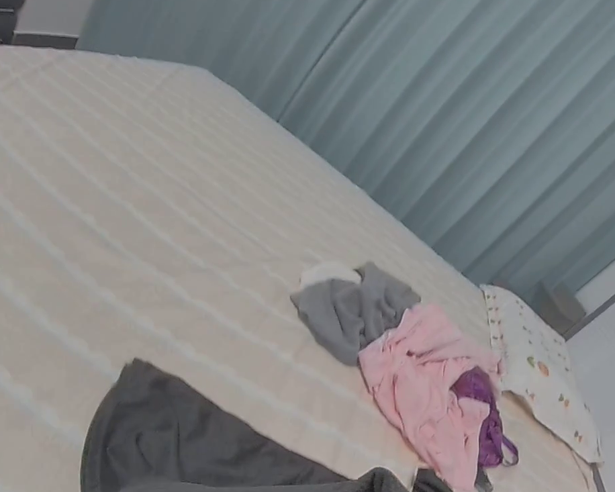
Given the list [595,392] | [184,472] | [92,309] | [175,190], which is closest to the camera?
[184,472]

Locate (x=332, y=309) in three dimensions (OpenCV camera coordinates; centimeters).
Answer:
(3.8, 9.9, 54.7)

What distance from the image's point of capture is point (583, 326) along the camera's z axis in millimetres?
1130

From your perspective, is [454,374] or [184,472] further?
[454,374]

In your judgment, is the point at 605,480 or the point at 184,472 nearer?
the point at 184,472

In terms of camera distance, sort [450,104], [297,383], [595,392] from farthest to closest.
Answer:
1. [450,104]
2. [595,392]
3. [297,383]

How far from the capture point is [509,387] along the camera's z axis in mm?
696

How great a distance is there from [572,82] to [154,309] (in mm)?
1718

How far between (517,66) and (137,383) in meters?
1.695

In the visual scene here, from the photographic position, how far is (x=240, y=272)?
0.558m

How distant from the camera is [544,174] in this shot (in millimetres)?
1363

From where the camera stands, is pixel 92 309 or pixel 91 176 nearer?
pixel 92 309

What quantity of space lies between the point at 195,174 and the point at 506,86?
133.5 centimetres

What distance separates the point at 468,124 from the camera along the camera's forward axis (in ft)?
4.722

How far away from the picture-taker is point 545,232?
1436mm

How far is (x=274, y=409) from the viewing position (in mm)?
385

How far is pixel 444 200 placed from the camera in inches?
61.54

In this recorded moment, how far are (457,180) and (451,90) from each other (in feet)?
1.315

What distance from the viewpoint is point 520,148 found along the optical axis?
137.3 centimetres

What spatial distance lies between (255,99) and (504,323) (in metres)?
1.537

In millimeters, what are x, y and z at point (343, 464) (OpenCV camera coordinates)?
(34, 258, 360)

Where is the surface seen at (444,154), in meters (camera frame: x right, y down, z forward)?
(0.596, -0.438, 1.514)

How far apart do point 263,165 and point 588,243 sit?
1.523 meters
